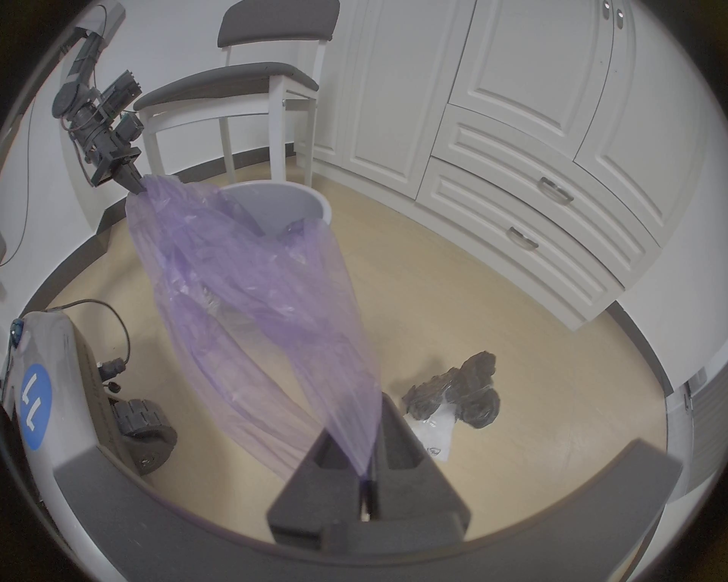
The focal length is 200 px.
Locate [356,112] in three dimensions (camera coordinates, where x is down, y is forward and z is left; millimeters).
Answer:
(-711, 615, 29)

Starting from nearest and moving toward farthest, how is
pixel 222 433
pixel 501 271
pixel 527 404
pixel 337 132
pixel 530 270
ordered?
pixel 222 433, pixel 527 404, pixel 530 270, pixel 501 271, pixel 337 132

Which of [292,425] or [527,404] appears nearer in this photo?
[292,425]

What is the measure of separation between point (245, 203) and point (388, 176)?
0.600 meters

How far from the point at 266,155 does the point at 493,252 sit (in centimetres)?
134.9

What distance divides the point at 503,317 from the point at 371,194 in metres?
0.712

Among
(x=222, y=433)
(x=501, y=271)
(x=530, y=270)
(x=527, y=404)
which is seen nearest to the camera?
(x=222, y=433)

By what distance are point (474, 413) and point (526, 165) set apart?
0.626 meters

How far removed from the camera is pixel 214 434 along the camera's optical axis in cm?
22.6

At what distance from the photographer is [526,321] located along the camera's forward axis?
506 mm

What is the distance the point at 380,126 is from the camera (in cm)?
60.0

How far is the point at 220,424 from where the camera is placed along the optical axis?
22.7 centimetres

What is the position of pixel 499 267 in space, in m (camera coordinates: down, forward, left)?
(-0.087, 0.627, -0.491)

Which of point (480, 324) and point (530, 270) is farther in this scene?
point (530, 270)

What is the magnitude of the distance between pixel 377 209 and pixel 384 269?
367 millimetres

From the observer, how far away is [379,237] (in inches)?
25.40

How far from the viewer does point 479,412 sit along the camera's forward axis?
185 millimetres

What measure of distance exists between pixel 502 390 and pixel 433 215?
0.618m

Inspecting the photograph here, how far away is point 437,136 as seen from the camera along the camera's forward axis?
0.510 meters

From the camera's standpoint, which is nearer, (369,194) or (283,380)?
(283,380)

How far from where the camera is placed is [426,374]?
0.365 meters

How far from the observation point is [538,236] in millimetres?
474

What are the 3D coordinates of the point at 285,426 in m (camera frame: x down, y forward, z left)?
(0.191, 0.234, 0.112)
